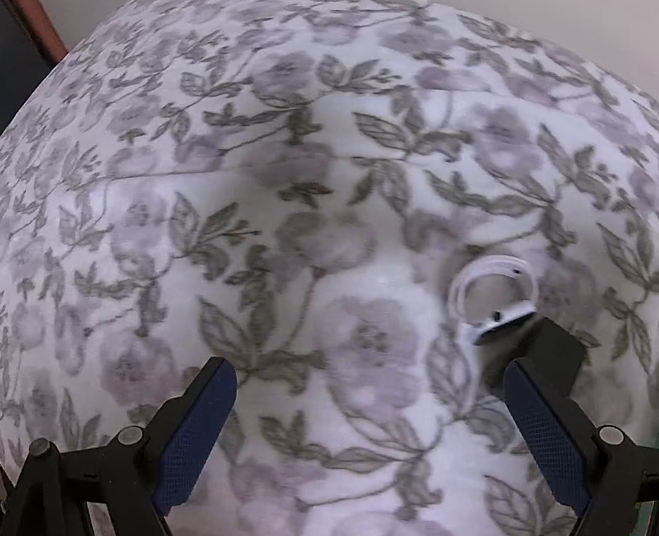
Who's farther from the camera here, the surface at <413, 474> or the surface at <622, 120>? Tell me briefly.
the surface at <622, 120>
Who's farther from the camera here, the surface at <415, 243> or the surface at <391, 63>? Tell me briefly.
the surface at <391, 63>
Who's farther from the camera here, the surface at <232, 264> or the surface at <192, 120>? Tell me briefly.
the surface at <192, 120>
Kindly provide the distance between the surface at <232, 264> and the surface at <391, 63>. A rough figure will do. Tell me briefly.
roughly 23 cm
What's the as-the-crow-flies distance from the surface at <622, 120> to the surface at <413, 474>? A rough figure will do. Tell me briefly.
I'd say 36 cm.
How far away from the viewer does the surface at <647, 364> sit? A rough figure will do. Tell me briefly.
About 17 cm from the camera.
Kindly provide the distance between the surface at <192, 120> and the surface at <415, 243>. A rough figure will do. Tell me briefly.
Roughly 23 cm.
